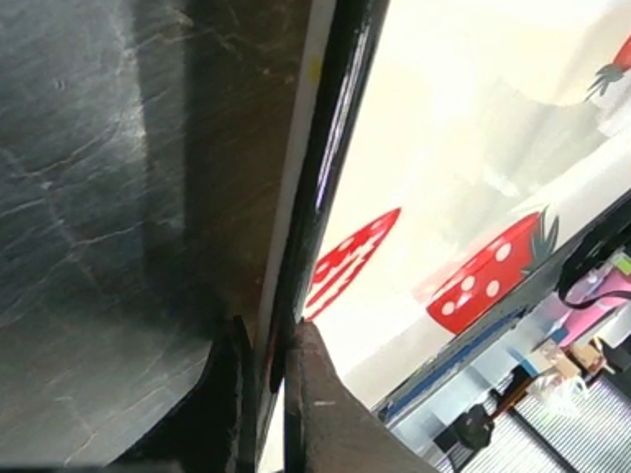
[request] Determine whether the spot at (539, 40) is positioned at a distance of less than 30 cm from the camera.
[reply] yes
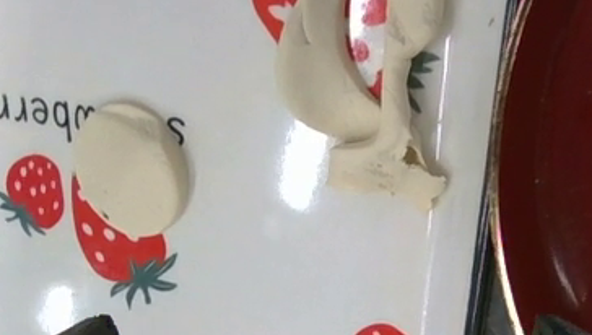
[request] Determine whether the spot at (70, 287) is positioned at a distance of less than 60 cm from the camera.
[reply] yes
